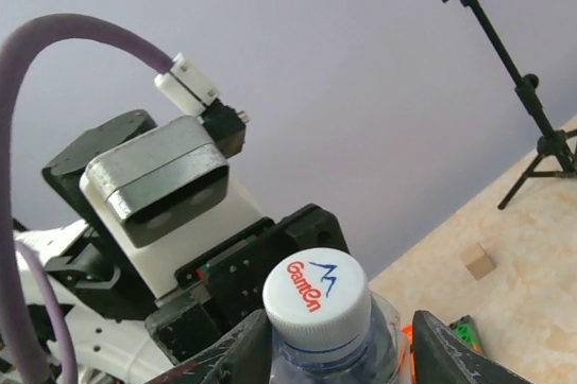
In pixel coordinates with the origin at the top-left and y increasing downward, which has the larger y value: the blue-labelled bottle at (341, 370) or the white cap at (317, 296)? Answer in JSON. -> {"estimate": "the blue-labelled bottle"}
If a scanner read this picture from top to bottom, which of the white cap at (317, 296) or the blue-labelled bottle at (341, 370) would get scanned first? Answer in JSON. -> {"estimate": "the white cap"}
